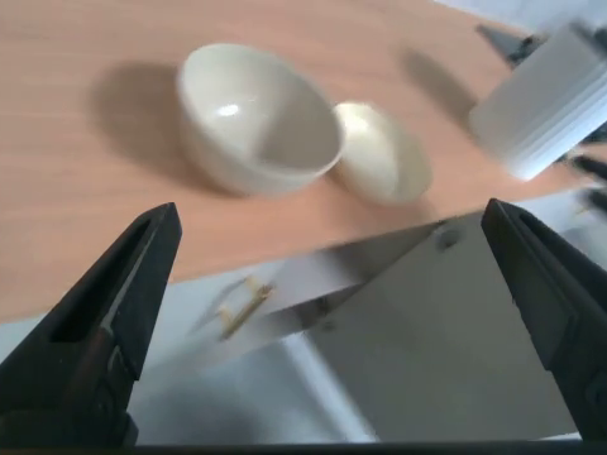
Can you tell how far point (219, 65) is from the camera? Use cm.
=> ~37.5 cm
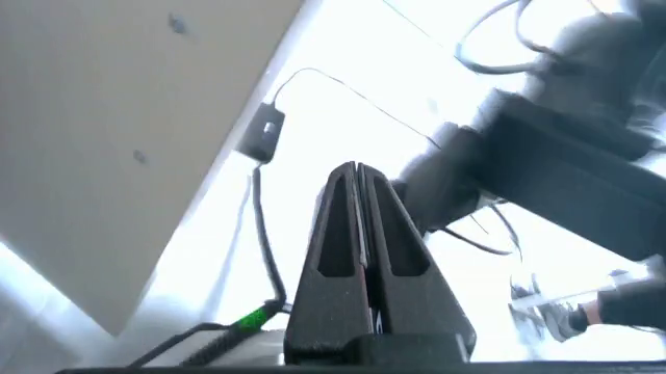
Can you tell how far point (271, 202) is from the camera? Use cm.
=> ~96.2 cm
